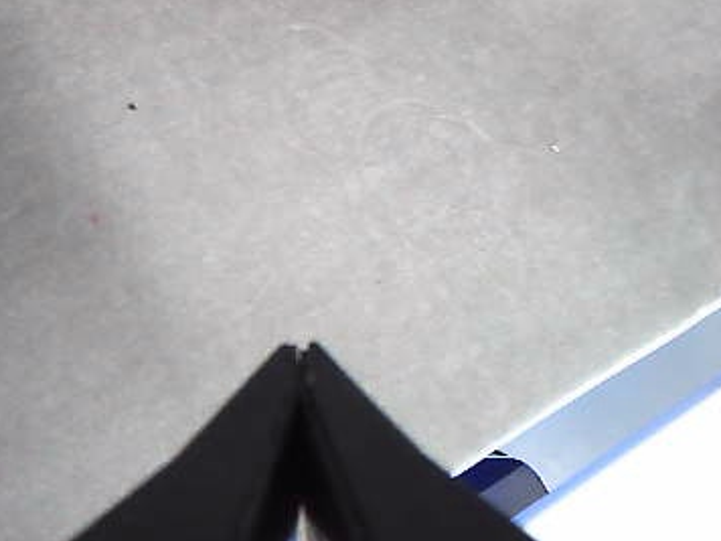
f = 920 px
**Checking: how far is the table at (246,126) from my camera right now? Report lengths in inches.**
Approximately 14.6 in.

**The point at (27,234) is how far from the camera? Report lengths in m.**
Depth: 0.332 m.

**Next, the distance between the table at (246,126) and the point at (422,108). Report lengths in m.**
Close to 0.079 m.

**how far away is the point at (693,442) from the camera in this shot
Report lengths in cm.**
It's about 39.4 cm away.

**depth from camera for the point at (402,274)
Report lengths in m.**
It's 0.372 m away.

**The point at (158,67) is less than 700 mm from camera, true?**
Yes

